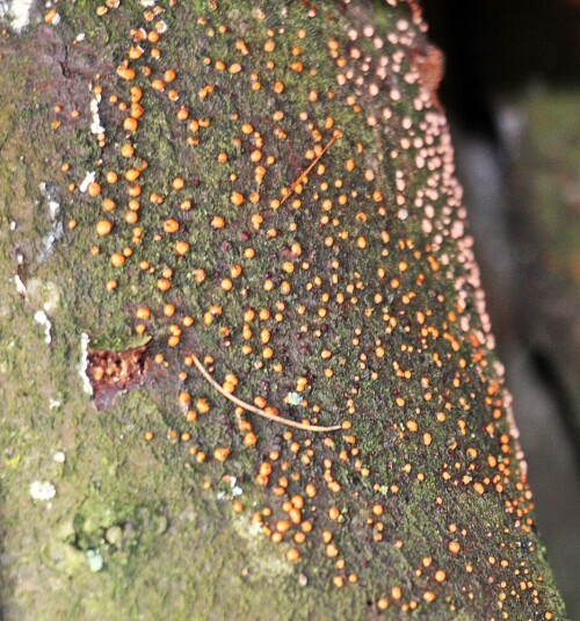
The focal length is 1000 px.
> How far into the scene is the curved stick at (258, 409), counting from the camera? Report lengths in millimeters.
121 millimeters
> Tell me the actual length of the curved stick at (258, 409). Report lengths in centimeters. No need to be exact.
2 centimeters
